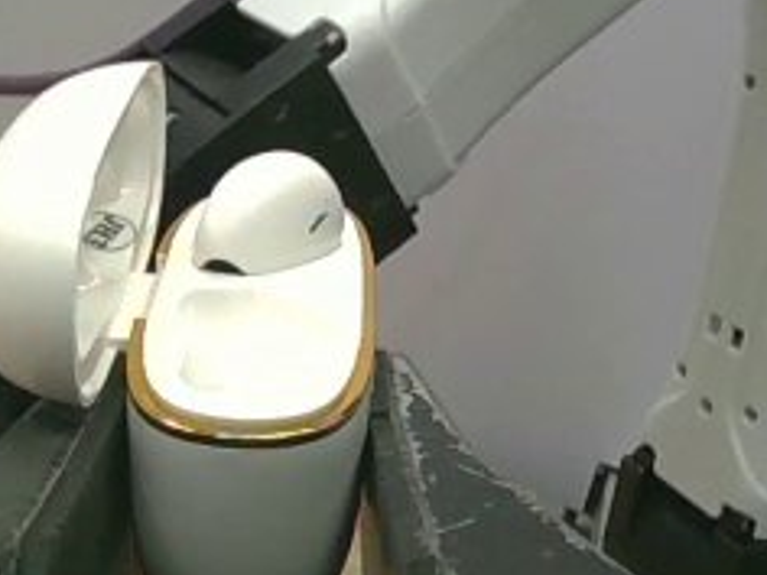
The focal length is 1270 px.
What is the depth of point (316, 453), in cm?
11.0
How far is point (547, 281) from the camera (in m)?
0.789
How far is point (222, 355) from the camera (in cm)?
11.7
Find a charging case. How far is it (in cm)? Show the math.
Position in the image: (248, 365)
Opposite edges: (36, 102), (349, 537)
Size in pixels = √((349 − 36)² + (537 − 102)²) = 536 px
Actual size ≈ 5.2 cm
Depth = focal length × actual size ÷ size in pixels = 1270 × 5.2 ÷ 536 = 12.3 cm
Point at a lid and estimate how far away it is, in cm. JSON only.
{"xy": [60, 209], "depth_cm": 11.5}
